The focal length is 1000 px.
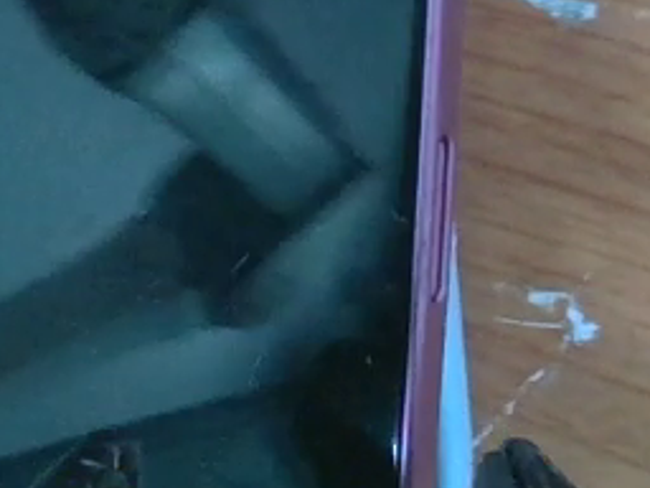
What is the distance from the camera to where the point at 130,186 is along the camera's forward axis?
0.123 metres

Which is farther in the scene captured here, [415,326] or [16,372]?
[16,372]

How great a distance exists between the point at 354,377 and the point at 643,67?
4.9 cm

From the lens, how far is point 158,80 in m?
0.120

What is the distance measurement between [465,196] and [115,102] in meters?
0.045

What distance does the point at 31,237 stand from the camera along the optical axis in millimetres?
130

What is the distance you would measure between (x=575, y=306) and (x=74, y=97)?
0.221 ft

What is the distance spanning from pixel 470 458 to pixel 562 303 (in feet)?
0.074

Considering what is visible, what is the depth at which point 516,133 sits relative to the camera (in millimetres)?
122

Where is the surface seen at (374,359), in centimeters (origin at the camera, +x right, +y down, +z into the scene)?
(0.5, 1.3, 11.4)

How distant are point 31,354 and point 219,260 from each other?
3.1 cm

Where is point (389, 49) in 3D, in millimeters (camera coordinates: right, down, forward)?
(7, -22, 109)

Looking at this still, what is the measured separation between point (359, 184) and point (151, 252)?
0.029 metres

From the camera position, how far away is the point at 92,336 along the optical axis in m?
0.127

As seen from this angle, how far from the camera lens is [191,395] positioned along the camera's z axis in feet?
0.402

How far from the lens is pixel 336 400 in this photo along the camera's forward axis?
4.56 inches

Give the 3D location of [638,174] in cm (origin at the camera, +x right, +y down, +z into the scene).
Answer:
(3.7, -0.8, 11.8)

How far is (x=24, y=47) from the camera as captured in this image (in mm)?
127

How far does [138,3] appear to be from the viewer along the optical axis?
0.120m
